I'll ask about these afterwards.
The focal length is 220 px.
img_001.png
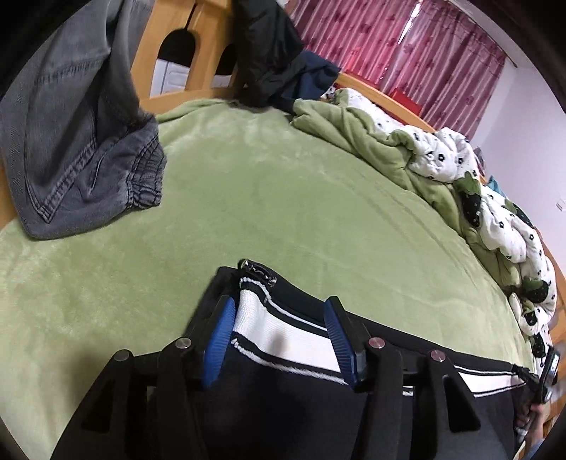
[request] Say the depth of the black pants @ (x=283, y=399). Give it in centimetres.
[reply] 12.6
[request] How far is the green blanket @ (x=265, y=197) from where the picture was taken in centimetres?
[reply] 29.7
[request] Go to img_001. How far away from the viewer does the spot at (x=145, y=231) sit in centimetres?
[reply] 18.8
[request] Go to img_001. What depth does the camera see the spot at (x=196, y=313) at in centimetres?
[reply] 15.6
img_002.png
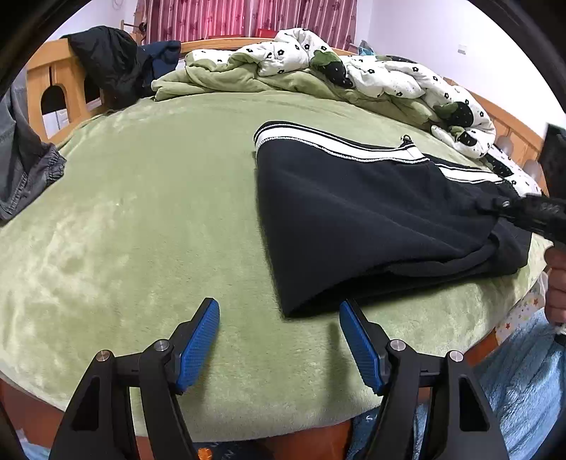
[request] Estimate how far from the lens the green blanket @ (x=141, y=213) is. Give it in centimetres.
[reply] 18.2
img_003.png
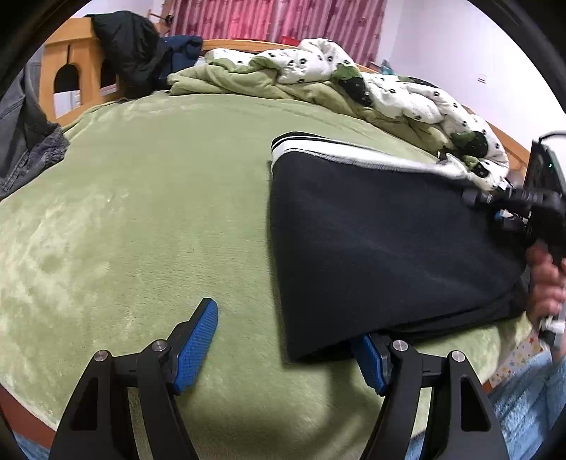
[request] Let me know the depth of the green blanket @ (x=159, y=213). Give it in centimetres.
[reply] 16.4
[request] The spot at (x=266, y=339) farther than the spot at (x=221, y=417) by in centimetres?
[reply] 3.4
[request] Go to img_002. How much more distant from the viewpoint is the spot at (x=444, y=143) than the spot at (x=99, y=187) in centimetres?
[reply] 39.5
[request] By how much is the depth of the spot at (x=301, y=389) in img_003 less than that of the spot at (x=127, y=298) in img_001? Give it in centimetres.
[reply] 4.1
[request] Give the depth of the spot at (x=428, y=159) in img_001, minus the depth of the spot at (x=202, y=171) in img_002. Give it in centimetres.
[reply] 30.7
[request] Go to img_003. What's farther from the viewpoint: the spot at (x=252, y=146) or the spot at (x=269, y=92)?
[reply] spot at (x=269, y=92)
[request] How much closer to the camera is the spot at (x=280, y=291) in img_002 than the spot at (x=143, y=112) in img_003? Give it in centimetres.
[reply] 26.6
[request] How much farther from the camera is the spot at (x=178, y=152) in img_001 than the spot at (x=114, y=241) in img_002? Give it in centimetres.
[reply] 15.1
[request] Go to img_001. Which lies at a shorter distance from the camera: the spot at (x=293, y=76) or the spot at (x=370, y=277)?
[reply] spot at (x=370, y=277)
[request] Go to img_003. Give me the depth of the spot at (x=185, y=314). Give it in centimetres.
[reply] 11.3
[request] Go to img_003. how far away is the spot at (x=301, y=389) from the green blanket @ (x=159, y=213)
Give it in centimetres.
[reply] 16.8
